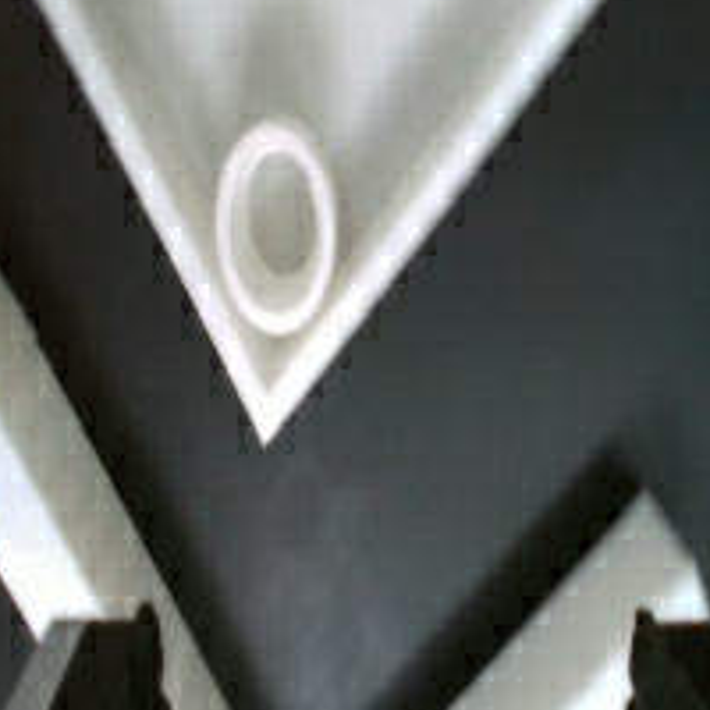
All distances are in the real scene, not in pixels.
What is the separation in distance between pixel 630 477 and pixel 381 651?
96mm

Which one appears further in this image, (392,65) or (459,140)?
(392,65)

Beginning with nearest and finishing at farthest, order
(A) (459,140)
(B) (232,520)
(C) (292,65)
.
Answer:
(A) (459,140)
(C) (292,65)
(B) (232,520)

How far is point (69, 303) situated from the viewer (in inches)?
7.21

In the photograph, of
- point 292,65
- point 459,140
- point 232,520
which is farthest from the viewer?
point 232,520

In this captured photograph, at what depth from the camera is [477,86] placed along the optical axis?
0.167 metres

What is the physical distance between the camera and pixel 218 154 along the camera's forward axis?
17.4 cm

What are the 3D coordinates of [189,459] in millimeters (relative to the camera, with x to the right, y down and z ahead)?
(-57, 20, 193)

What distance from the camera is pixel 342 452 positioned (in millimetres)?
194

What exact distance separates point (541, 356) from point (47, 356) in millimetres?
165

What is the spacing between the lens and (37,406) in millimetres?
176

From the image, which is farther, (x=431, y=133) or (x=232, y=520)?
(x=232, y=520)

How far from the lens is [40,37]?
0.557 feet

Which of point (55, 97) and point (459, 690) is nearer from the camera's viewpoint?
point (55, 97)

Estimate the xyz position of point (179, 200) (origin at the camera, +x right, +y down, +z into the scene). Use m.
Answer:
(-0.048, -0.024, 0.155)

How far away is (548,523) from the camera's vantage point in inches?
7.94

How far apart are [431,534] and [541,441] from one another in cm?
4.3

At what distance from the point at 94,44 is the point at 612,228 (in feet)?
0.519

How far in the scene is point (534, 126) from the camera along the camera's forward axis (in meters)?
0.179

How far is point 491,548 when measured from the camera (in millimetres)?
202

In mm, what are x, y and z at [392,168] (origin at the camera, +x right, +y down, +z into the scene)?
(12, -33, 176)

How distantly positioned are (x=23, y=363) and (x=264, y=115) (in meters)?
0.087

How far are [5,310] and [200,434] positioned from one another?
0.063 m
